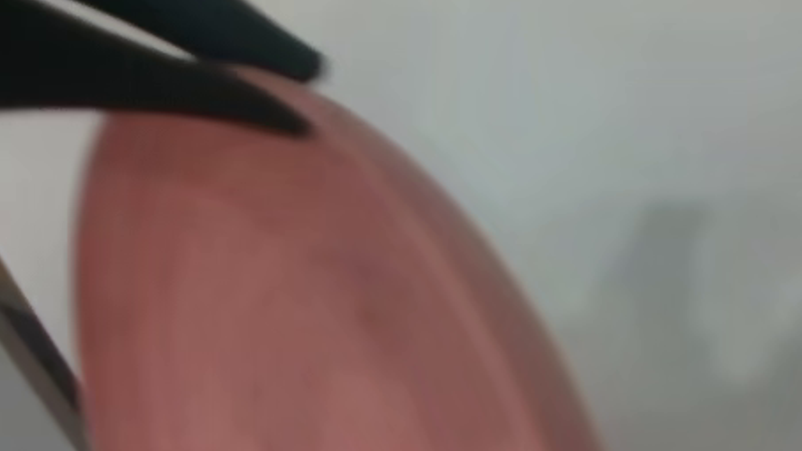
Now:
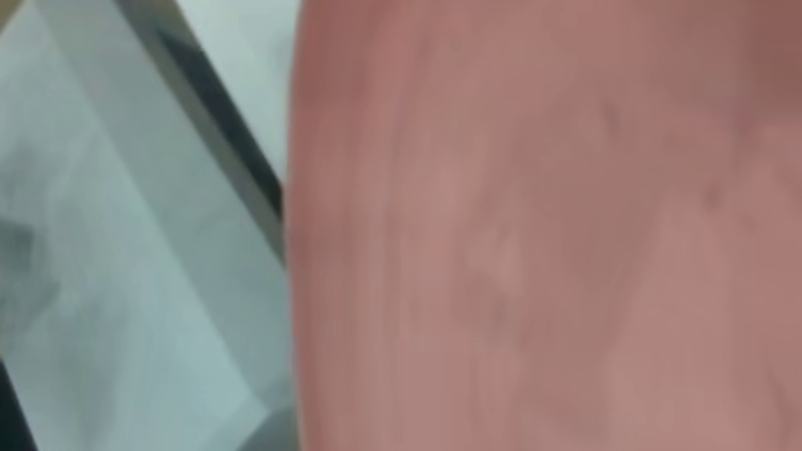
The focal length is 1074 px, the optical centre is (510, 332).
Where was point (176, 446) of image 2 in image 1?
out of view
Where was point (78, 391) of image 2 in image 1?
out of view
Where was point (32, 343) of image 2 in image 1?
out of view
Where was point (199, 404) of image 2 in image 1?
out of view
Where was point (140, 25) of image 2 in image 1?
out of view
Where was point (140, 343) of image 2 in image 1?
out of view
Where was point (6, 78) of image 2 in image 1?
out of view
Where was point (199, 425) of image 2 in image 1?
out of view
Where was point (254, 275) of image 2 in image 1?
out of view
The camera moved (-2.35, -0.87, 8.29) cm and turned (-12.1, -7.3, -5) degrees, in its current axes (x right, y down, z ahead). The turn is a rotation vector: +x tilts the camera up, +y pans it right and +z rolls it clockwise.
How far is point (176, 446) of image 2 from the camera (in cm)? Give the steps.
Match in image 1: out of view, so can't triangulate
Depth ≈ 106.9 cm
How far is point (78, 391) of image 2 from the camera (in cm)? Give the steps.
Match in image 1: out of view, so can't triangulate
Depth ≈ 117.6 cm
